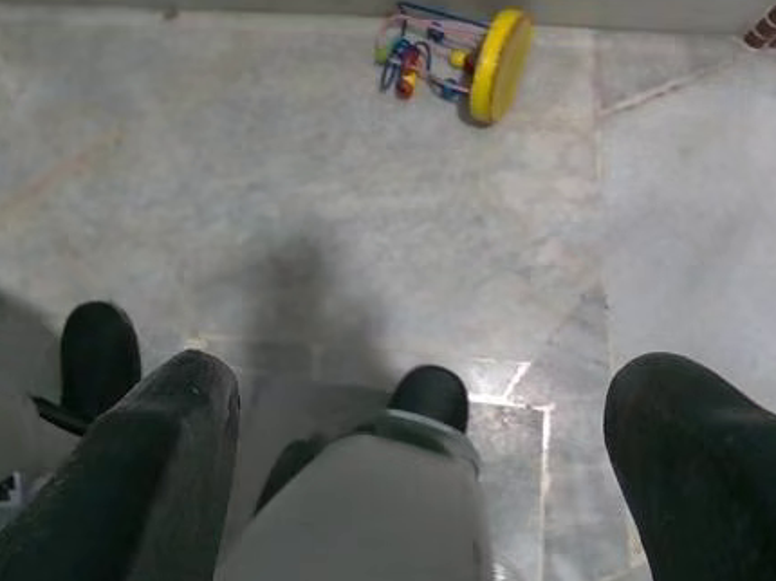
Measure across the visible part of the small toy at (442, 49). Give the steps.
Real size ≈ 13.0 cm
Opposite edges: (380, 32), (521, 72)
Apparent size = √((521 - 380)² + (72 - 32)²) = 147 px
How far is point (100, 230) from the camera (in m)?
0.679
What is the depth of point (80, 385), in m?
0.647
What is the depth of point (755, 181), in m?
0.626
